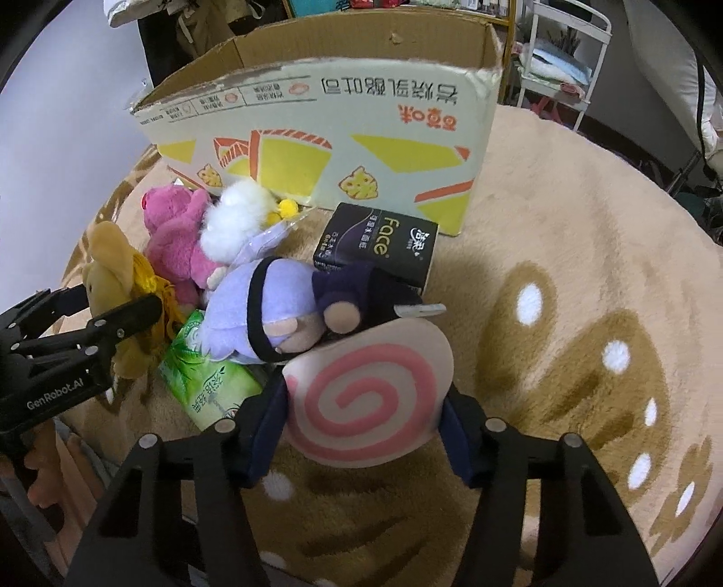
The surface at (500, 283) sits 16.0 cm from the camera.
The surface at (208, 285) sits 17.4 cm from the camera.
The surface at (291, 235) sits 18.7 cm from the camera.
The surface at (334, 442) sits 10.3 cm from the camera.
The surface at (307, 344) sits 11.1 cm from the camera.
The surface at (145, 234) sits 22.3 cm from the camera.
